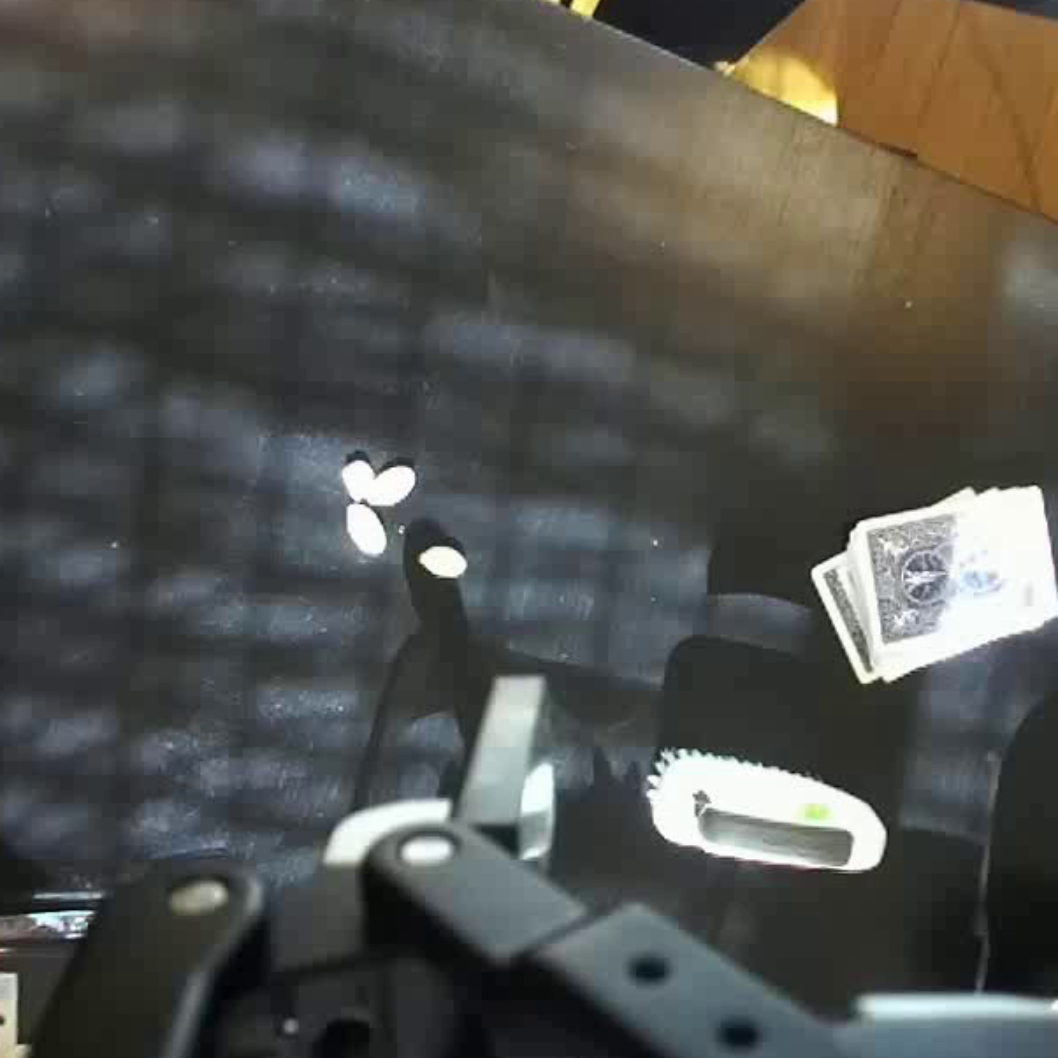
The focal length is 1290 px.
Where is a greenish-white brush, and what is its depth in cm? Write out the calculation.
Position in the image: (765, 811)
Edge pixels: (646, 790), (885, 841)
Size in pixels = sqrt((885 - 646)**2 + (841 - 790)**2) = 244 px
True size ~ 11.4 cm
Distance from the camera = focal length * true size / size in pixels = 1290 * 11.4 / 244 = 60.3 cm
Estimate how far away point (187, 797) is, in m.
0.57
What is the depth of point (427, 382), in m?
0.56
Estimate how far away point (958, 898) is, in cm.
64.0
